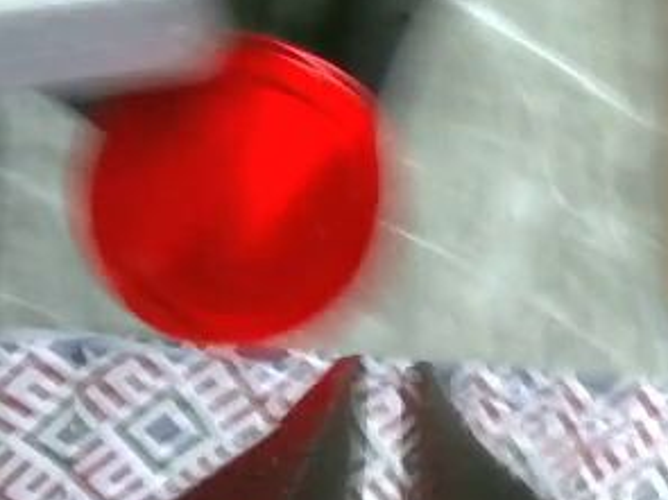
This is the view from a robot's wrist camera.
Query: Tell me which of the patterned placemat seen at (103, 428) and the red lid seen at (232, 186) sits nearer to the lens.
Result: That's the red lid.
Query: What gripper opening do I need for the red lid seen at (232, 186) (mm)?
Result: 57 millimeters wide.
